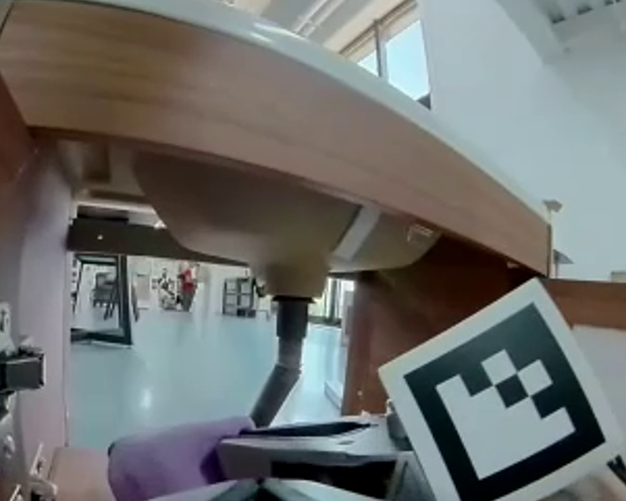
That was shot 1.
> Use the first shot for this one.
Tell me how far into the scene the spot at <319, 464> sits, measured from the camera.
11.8 centimetres
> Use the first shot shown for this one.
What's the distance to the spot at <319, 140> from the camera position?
17.8 centimetres
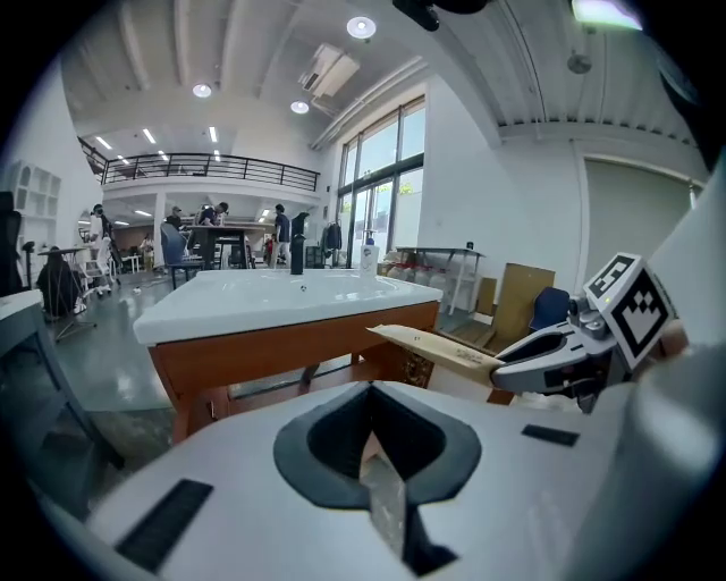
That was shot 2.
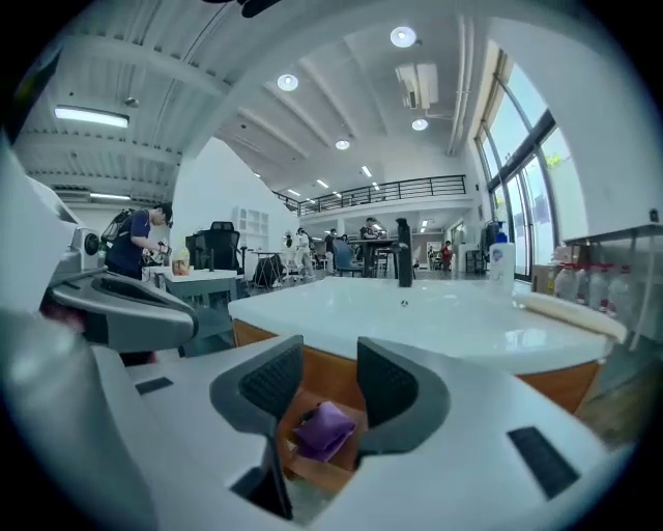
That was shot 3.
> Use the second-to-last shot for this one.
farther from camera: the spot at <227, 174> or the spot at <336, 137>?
the spot at <336, 137>
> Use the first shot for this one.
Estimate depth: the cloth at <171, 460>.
15.4 centimetres
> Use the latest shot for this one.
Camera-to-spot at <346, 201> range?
674.2 centimetres
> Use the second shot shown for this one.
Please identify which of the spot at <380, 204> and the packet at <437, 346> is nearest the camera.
the packet at <437, 346>
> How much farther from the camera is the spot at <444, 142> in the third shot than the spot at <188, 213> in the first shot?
403.4 centimetres
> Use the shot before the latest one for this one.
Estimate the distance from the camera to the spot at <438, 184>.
233.5 centimetres
